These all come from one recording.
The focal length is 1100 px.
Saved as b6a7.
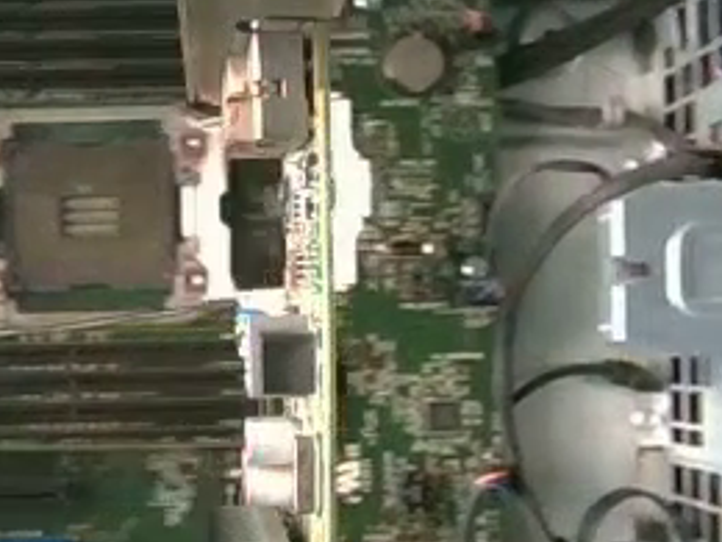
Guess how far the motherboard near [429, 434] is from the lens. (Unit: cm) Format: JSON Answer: {"result_cm": 38.7}
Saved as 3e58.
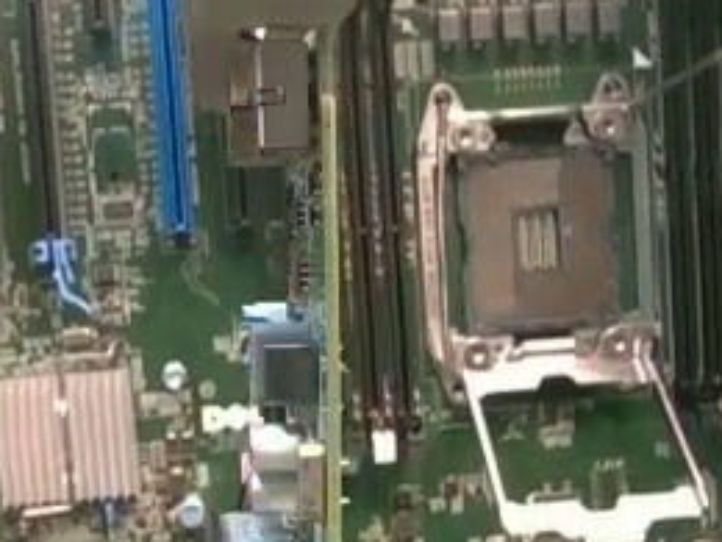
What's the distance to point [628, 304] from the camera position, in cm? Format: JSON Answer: {"result_cm": 37.3}
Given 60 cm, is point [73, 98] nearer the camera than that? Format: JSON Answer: {"result": true}
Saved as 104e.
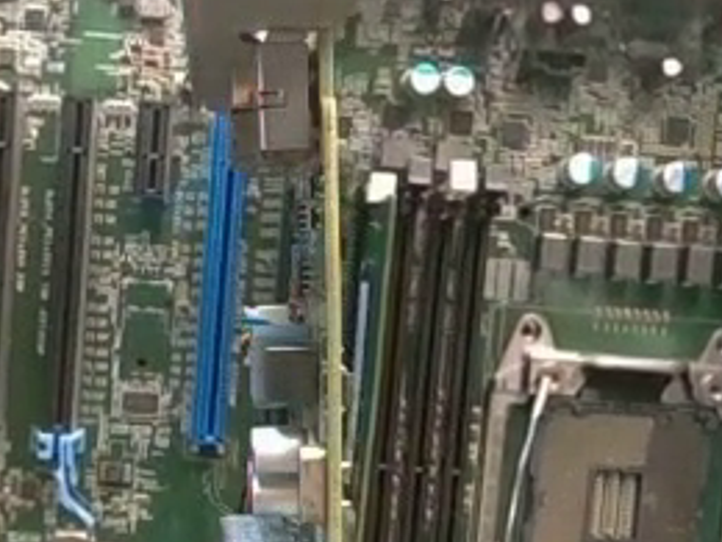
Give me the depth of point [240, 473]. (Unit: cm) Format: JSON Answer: {"result_cm": 29.9}
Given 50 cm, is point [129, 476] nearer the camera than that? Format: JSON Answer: {"result": true}
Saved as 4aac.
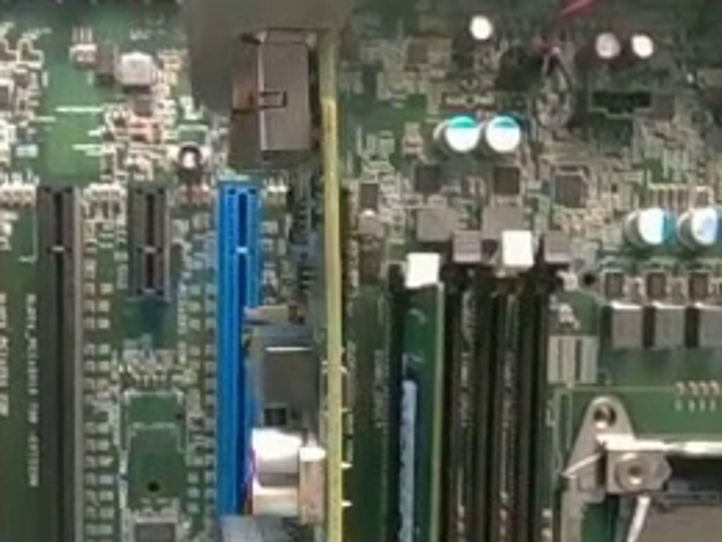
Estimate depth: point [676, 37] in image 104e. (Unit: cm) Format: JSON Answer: {"result_cm": 32.1}
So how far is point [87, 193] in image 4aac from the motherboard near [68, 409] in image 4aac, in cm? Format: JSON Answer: {"result_cm": 5.0}
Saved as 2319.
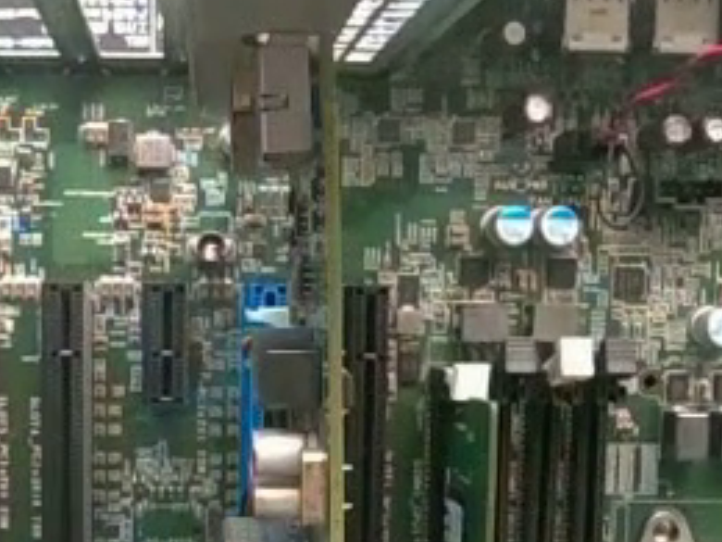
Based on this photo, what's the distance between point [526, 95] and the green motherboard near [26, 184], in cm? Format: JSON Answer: {"result_cm": 10.6}
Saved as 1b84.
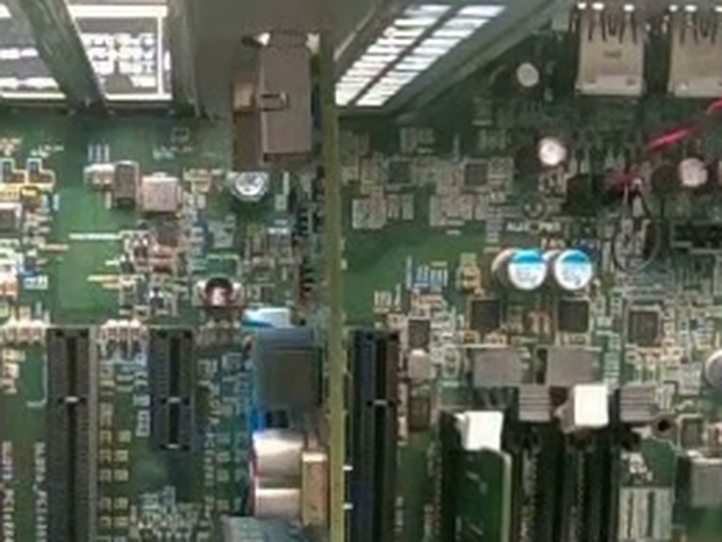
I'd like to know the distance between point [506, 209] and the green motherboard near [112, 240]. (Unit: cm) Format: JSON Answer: {"result_cm": 8.2}
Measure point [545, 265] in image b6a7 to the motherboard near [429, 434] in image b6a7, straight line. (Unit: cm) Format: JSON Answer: {"result_cm": 7.5}
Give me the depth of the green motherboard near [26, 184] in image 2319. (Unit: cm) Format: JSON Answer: {"result_cm": 22.2}
